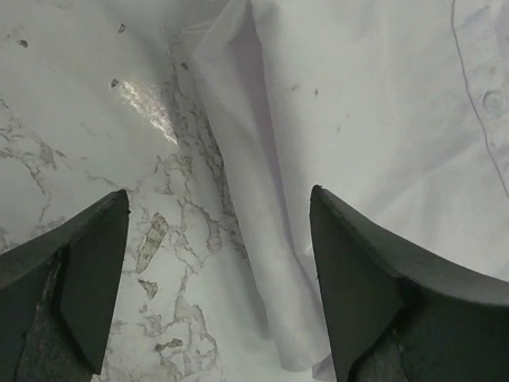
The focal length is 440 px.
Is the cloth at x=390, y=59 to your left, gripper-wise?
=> no
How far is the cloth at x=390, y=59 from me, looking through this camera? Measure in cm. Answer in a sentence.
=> Along the camera's viewing axis, the cloth at x=390, y=59 is 19.5 centimetres out.
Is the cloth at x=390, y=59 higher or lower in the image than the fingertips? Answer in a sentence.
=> In the image, the cloth at x=390, y=59 appears higher than the fingertips.
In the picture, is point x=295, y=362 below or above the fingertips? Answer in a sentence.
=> In the picture, point x=295, y=362 is below the fingertips.
